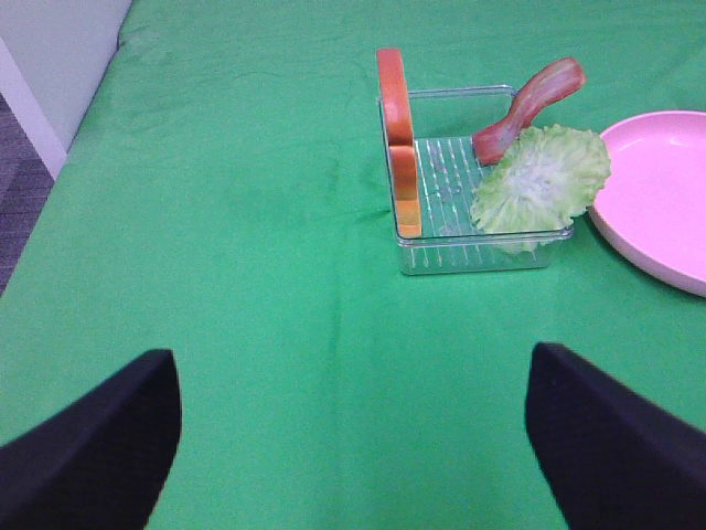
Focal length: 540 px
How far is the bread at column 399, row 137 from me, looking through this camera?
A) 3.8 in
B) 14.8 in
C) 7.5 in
B
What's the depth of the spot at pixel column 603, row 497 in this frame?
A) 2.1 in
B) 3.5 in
B
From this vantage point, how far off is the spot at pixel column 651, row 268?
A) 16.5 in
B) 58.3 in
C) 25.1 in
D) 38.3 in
A
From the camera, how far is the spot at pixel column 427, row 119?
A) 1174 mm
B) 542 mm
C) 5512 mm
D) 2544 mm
B
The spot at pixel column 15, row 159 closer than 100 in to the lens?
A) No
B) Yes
B
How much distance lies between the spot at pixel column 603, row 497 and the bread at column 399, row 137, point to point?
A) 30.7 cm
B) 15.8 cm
A
